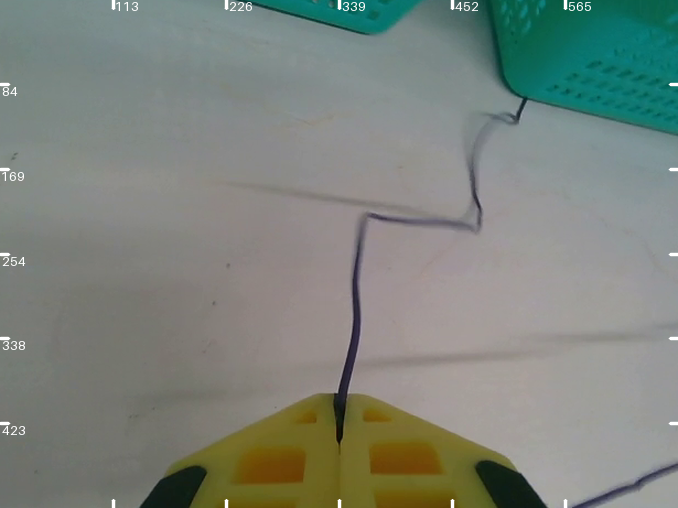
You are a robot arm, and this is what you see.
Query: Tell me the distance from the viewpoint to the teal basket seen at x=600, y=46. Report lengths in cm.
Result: 20.3 cm.
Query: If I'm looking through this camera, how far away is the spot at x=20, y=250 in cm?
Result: 15.0 cm.
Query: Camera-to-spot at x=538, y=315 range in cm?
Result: 21.5 cm.
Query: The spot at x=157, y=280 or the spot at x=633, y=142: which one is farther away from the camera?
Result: The spot at x=633, y=142.
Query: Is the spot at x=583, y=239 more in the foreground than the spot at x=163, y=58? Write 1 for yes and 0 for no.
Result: 0
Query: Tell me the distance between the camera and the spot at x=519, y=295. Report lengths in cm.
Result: 21.5 cm.
